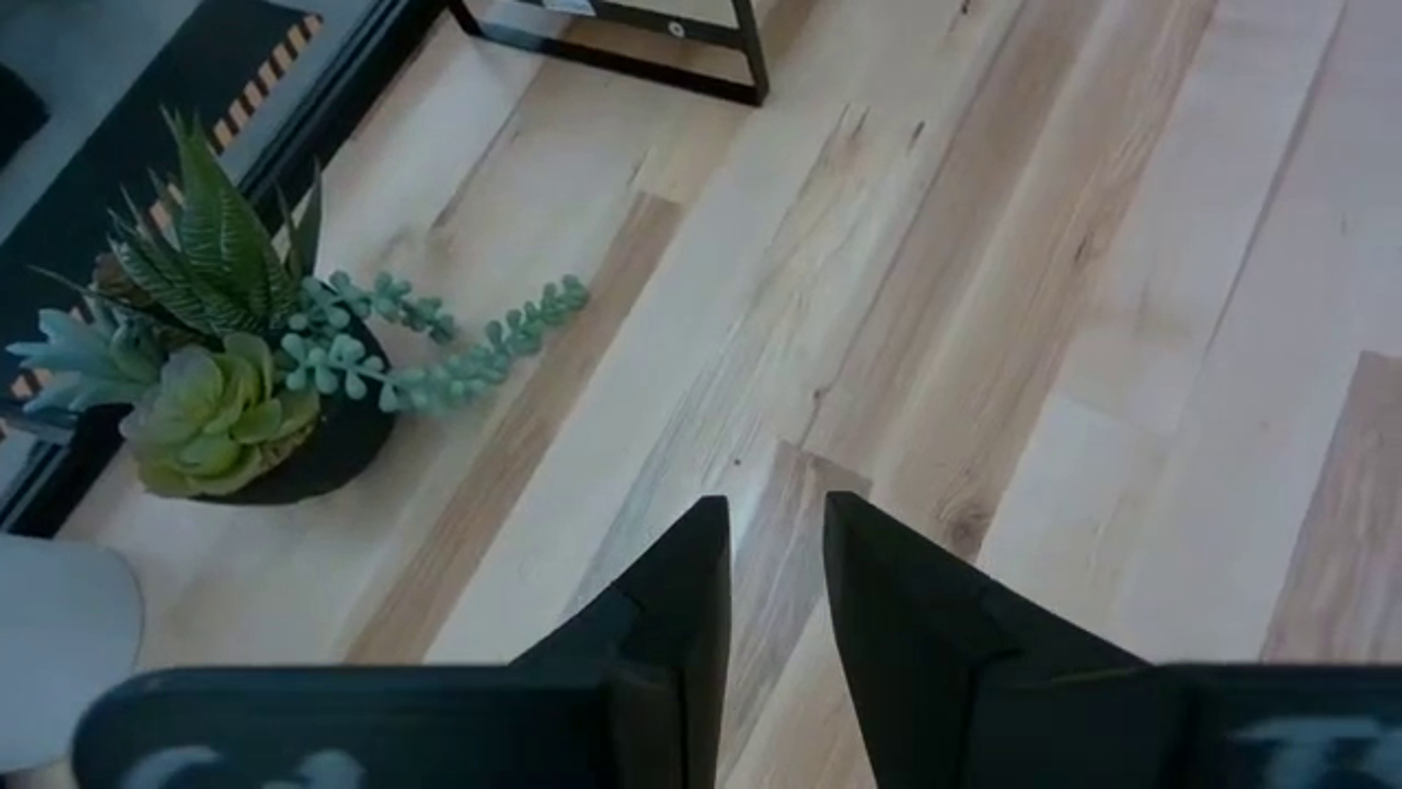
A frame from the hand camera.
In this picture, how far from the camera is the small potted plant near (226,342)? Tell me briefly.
Seen from the camera, the small potted plant near (226,342) lies at a depth of 269mm.

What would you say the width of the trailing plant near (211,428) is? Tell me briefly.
The width of the trailing plant near (211,428) is 62mm.

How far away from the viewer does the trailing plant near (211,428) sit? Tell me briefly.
The estimated depth of the trailing plant near (211,428) from the camera is 262mm.

